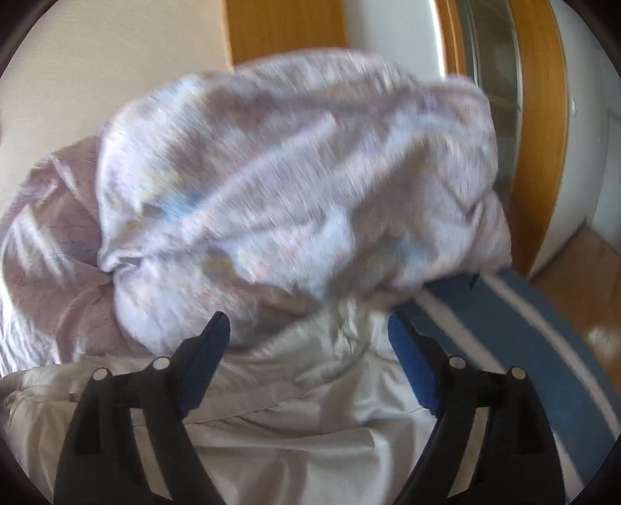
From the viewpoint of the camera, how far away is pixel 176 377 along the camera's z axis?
62mm

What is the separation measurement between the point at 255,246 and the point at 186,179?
0.084 meters

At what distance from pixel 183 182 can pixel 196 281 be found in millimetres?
86

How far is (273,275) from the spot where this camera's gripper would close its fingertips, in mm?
79

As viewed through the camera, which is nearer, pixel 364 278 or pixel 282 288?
pixel 282 288

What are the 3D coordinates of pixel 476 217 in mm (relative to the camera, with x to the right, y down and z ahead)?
(214, -47, 249)

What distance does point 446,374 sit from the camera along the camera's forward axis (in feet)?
0.211

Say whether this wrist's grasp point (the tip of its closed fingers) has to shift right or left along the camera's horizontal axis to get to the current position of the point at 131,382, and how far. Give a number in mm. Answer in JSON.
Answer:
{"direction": "left", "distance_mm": 63}

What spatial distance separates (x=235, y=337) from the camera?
19.5cm

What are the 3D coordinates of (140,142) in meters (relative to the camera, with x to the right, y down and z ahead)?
(-0.146, -0.096, 0.152)

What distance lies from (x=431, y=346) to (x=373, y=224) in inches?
5.16

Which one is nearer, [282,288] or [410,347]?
[410,347]

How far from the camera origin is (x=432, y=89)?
0.238m

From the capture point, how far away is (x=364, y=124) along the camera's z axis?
0.205 metres

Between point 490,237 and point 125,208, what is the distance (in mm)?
443

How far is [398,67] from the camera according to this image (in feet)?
0.581

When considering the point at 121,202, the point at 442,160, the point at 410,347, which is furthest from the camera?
the point at 442,160

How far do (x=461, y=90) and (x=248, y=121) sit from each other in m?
0.341

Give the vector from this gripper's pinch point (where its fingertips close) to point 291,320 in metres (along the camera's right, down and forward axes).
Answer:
(-0.018, 0.028, 0.095)

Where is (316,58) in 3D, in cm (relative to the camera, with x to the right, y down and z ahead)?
(0.6, -18.1, 16.6)

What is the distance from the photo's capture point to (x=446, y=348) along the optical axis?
227 mm

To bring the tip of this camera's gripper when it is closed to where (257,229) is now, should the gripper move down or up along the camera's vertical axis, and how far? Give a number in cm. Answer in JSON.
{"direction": "up", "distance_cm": 5.5}

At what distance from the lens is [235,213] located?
0.179m

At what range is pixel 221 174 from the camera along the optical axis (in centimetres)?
18.4

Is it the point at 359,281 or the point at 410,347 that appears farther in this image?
the point at 359,281

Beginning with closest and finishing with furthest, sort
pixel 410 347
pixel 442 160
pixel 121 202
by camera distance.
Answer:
pixel 410 347 < pixel 121 202 < pixel 442 160

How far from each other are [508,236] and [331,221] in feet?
1.069
